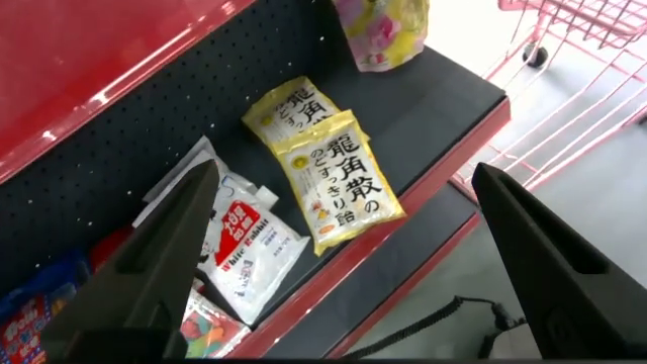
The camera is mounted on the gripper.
Operator: What's the 3D distance the surface at [62, 294] to the candy bags near [339, 182], in meters? Round it.
Robot: 0.43 metres
Operator: What's the 3D distance the surface at [280, 148] to the surface at [236, 221], in meters? Round it.
Robot: 0.14 metres
Operator: What's the 3D distance the surface at [581, 101] to the surface at [281, 84], in meters? Round it.
Robot: 0.94 metres
Operator: What's the 3D distance the surface at [263, 72] to the surface at [327, 131], in meters? Round it.
Robot: 0.15 metres
Operator: Let me know the depth of the candy bags near [339, 182]. In meters, please. Round it.
Robot: 0.48 metres
Operator: Is the surface at [327, 131] in excess of 1 metre from the lens? Return a boolean.
Robot: false
